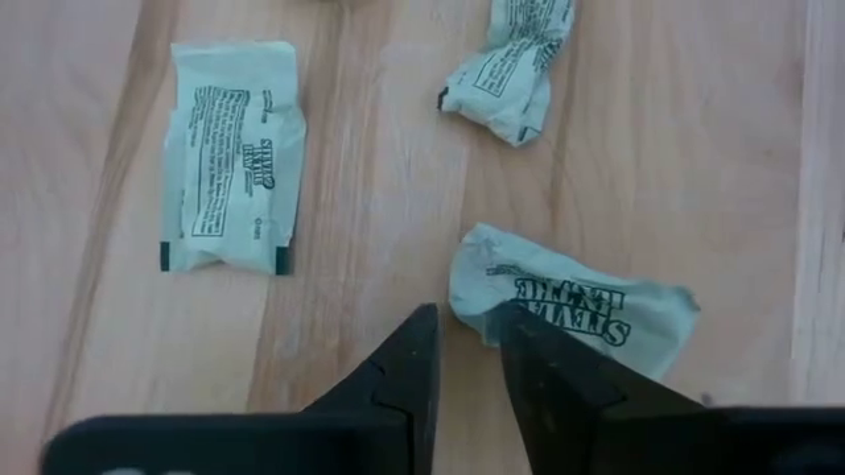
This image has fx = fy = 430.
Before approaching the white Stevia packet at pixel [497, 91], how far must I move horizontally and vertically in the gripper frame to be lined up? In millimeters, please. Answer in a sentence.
To line the gripper up with the white Stevia packet at pixel [497, 91] in its own frame, it should move 7 mm to the right and 54 mm up.
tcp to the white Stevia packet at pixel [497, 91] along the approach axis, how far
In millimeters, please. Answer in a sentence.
Along the tool axis, the white Stevia packet at pixel [497, 91] sits beyond the tool tip by 14 mm.
